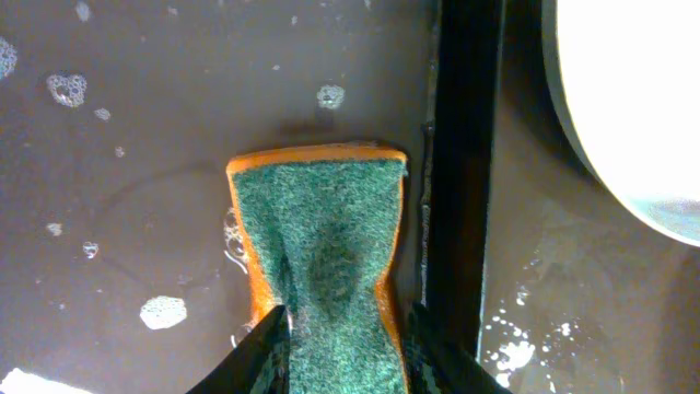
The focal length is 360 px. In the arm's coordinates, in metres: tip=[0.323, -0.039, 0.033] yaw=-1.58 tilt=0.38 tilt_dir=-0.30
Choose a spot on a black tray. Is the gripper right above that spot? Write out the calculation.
Black tray: at (98, 230)
Going straight down, the gripper lands at: (340, 291)
Gap right in the picture ≈ -0.081 m
Gap up in the picture ≈ 0.020 m
Picture right, in the arm's axes = (cos(yaw), sin(yaw)) = (cos(-1.58), sin(-1.58)) = (-0.009, -1.000)
Picture up, in the arm's axes = (-sin(yaw), cos(yaw)) = (1.000, -0.009)
Move = gap right · picture right + gap up · picture up = -0.081 · (-0.009, -1.000) + 0.020 · (1.000, -0.009) = (0.021, 0.081) m
New position = tip + move = (0.323, -0.039) + (0.021, 0.081) = (0.344, 0.042) m
Length of the move = √(0.021² + 0.081²) = 0.084 m
Lined up (within 0.02 m)? 0.084 ≥ 0.02, so no
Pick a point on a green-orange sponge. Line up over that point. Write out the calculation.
Green-orange sponge: at (325, 234)
Going straight down, the gripper lands at: (340, 291)
Gap right in the picture ≈ -0.004 m
Gap up in the picture ≈ 0.020 m
Picture right, in the arm's axes = (cos(yaw), sin(yaw)) = (cos(-1.58), sin(-1.58)) = (-0.009, -1.000)
Picture up, in the arm's axes = (-sin(yaw), cos(yaw)) = (1.000, -0.009)
Move = gap right · picture right + gap up · picture up = -0.004 · (-0.009, -1.000) + 0.020 · (1.000, -0.009) = (0.020, 0.004) m
New position = tip + move = (0.323, -0.039) + (0.020, 0.004) = (0.343, -0.035) m
Length of the move = √(0.020² + 0.004²) = 0.02040 m
Lined up before the move (within 0.02 m)? 0.02040 ≥ 0.02, so no
